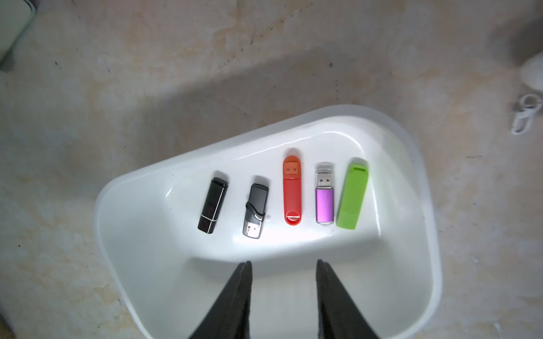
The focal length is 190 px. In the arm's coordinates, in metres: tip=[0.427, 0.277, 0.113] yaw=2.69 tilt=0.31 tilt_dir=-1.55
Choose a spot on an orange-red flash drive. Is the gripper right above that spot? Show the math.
Orange-red flash drive: pixel (291, 164)
Spot straight below the gripper: (289, 205)
Error right in the image ≈ 0.001 m
Error up in the image ≈ 0.037 m
Image right, in the arm's axes = (cos(yaw), sin(yaw)) = (cos(2.69), sin(2.69)) = (-0.900, 0.436)
Image up, in the arm's axes = (-sin(yaw), cos(yaw)) = (-0.436, -0.900)
Move = error right × image right + error up × image up = 0.001 × (-0.900, 0.436) + 0.037 × (-0.436, -0.900) = (-0.017, -0.033) m
New position = tip + move = (0.427, 0.277) + (-0.017, -0.033) = (0.410, 0.244) m
Distance to move = √((-0.017)² + (-0.033)²) = 0.037 m
Lined up (within 0.02 m)? 0.037 ≥ 0.02, so no
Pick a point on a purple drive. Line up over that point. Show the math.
Purple drive: pixel (323, 174)
Spot straight below the gripper: (289, 205)
Error right in the image ≈ 0.030 m
Error up in the image ≈ 0.029 m
Image right, in the arm's axes = (cos(yaw), sin(yaw)) = (cos(2.69), sin(2.69)) = (-0.900, 0.436)
Image up, in the arm's axes = (-sin(yaw), cos(yaw)) = (-0.436, -0.900)
Move = error right × image right + error up × image up = 0.030 × (-0.900, 0.436) + 0.029 × (-0.436, -0.900) = (-0.040, -0.013) m
New position = tip + move = (0.427, 0.277) + (-0.040, -0.013) = (0.387, 0.264) m
Distance to move = √((-0.040)² + (-0.013)²) = 0.042 m
Lined up before moving (within 0.02 m)? 0.042 ≥ 0.02, so no
